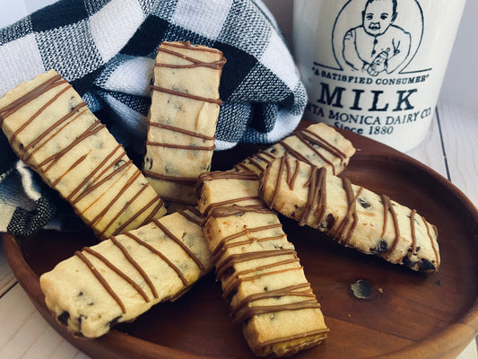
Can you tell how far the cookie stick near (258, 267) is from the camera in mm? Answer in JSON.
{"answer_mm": 290}

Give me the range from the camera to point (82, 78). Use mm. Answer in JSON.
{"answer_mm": 332}

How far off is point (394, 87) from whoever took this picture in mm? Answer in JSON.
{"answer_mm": 375}

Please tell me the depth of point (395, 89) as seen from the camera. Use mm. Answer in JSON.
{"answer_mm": 376}

